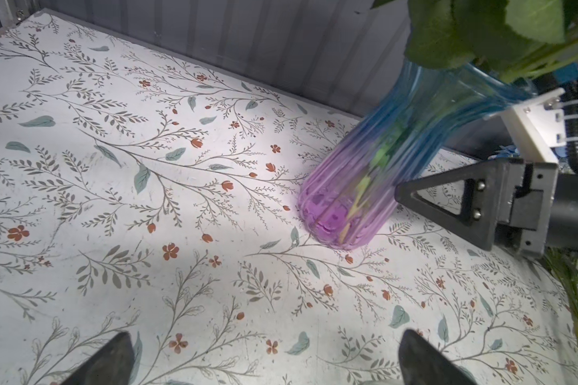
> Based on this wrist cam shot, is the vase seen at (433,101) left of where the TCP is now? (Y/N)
N.
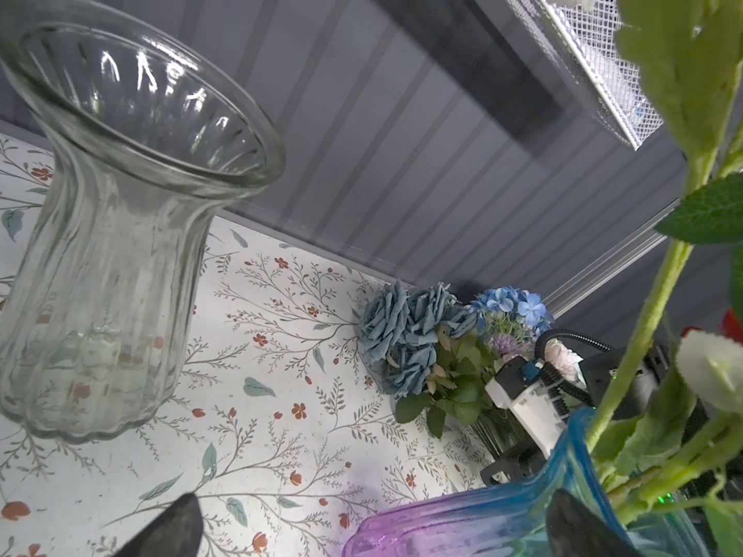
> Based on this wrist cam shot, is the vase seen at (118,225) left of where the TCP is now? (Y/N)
Y.
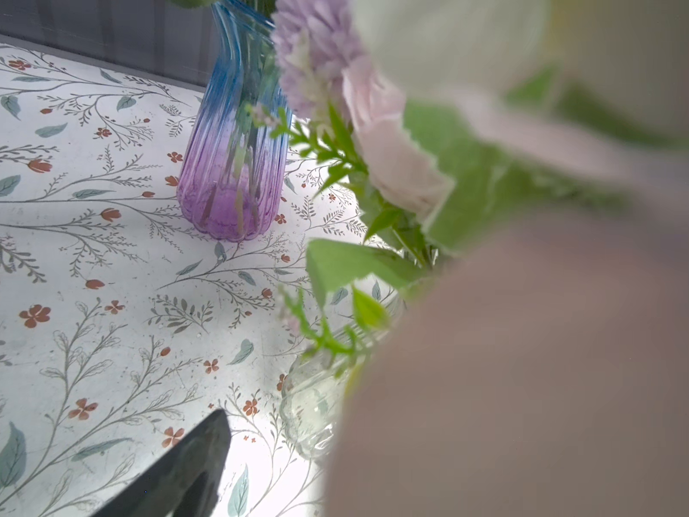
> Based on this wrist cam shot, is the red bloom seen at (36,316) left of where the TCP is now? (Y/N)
Y.
